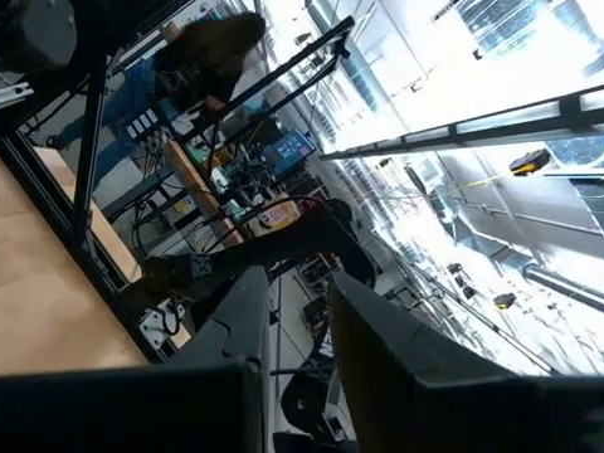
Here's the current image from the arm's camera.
<question>From the camera, how far is pixel (488,251)?
a) 490.2 cm
b) 2275.9 cm
c) 4904.0 cm
d) 1056.3 cm</question>
<answer>a</answer>
<question>From the camera, how far is pixel (587,204)?
a) 448.1 cm
b) 269.4 cm</question>
<answer>b</answer>
<question>From the camera, how far is pixel (556,166)?
a) 283.2 cm
b) 197.9 cm</question>
<answer>a</answer>
